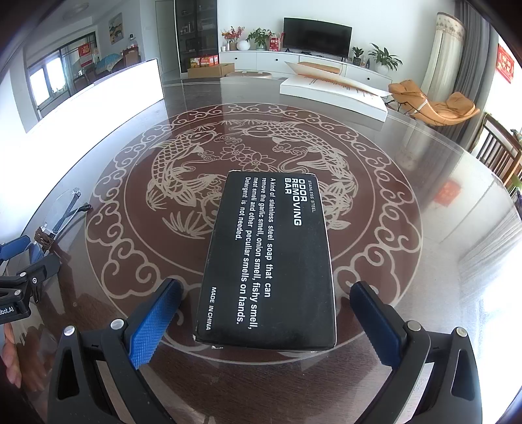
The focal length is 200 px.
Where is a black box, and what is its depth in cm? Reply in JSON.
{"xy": [267, 295], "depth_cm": 8.1}
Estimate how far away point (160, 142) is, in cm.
22.0
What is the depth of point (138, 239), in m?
0.135
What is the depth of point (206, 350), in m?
0.094
